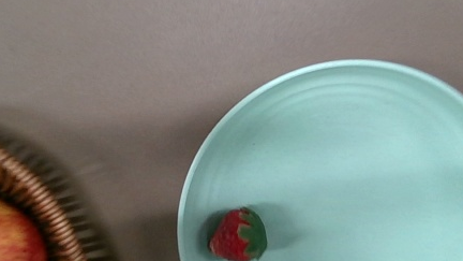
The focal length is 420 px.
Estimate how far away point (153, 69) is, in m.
0.25
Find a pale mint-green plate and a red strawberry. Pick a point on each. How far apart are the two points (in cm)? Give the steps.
Pale mint-green plate: pixel (368, 165), depth ≈ 25.5 cm
Red strawberry: pixel (239, 238), depth ≈ 23.1 cm
Difference in the image plane ≈ 8.7 cm
Depth difference = 25.5 - 23.1 = 2.4 cm
Total distance = sqrt(difference in the image plane^2 + depth difference^2) = sqrt(8.7^2 + 2.4^2) = 9.0 cm
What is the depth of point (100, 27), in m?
0.24
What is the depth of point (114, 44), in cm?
24.6
